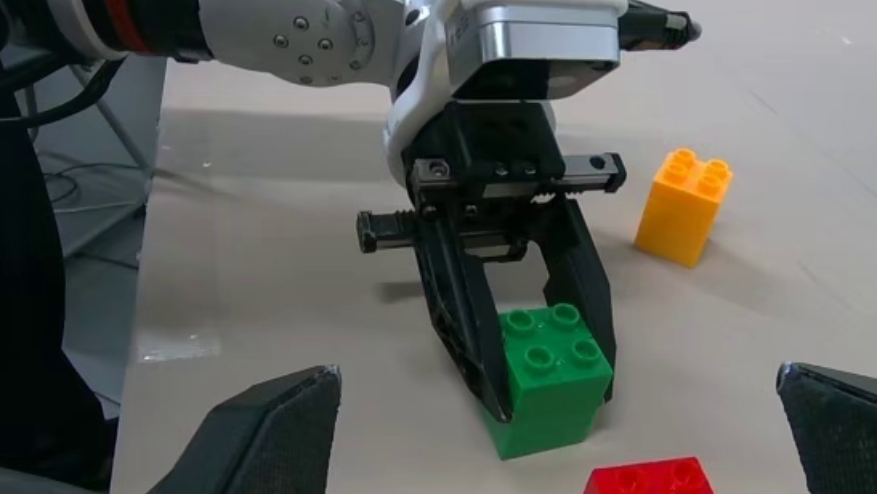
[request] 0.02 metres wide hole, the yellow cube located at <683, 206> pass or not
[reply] No
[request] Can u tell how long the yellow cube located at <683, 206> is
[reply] 4.6 centimetres
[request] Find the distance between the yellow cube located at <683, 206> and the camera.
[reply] 26.8 centimetres
